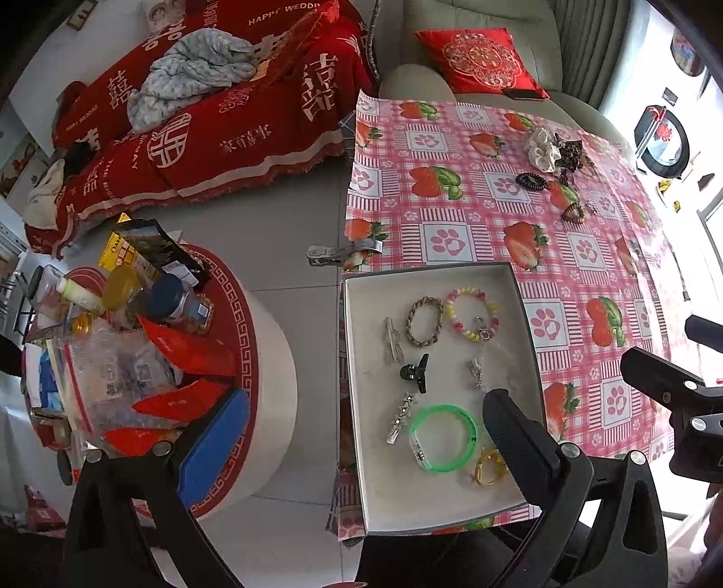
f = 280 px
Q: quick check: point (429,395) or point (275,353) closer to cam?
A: point (429,395)
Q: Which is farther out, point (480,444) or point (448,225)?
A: point (448,225)
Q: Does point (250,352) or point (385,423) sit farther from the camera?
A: point (250,352)
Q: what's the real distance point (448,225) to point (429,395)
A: 9.3 inches
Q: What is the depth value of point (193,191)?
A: 40.9 inches
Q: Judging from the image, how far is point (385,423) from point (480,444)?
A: 4.4 inches
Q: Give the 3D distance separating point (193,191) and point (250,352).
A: 38.7 inches
